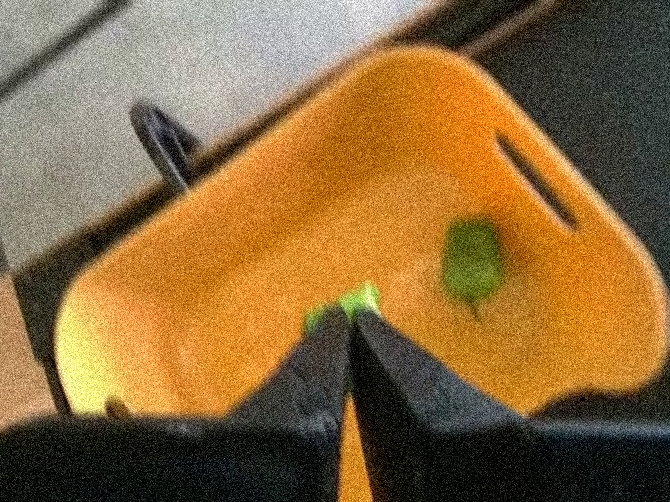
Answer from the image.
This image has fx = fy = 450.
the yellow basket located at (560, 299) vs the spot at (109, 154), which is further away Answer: Farther: the spot at (109, 154)
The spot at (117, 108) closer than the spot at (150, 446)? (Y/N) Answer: N.
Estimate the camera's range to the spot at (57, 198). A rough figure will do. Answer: The depth is 1215 mm.
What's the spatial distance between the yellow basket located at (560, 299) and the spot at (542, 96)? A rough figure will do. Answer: The distance is about 109 mm.
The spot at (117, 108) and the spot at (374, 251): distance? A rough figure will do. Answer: Estimated: 1234 mm.
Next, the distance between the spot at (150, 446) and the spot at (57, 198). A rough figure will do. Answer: 1418 mm
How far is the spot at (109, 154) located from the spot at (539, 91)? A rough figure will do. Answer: About 1228 mm apart.
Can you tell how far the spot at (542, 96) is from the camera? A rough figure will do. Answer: Roughly 243 mm from the viewpoint.
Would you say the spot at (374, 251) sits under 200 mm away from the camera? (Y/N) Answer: N.
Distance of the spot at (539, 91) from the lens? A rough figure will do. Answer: 243 mm from the camera.
